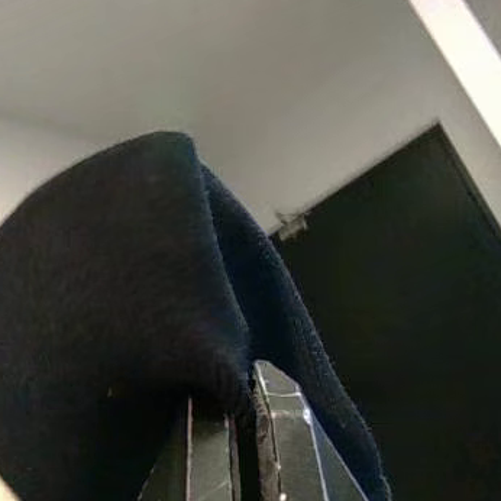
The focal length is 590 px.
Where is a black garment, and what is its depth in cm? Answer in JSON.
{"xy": [128, 291], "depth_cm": 9.9}
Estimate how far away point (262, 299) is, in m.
0.119
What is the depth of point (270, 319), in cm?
11.9
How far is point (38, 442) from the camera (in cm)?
10.6
